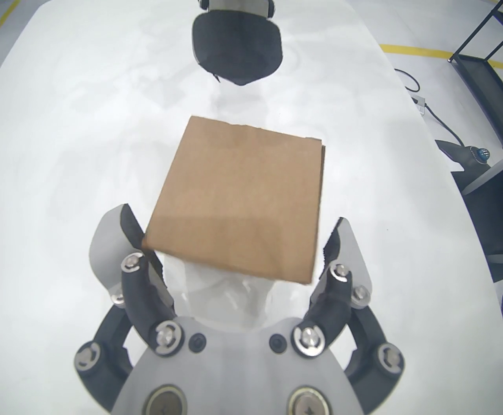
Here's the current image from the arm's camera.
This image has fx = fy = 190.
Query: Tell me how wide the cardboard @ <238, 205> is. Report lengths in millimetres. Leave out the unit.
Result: 78
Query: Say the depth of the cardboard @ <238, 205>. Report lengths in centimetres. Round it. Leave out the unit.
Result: 9
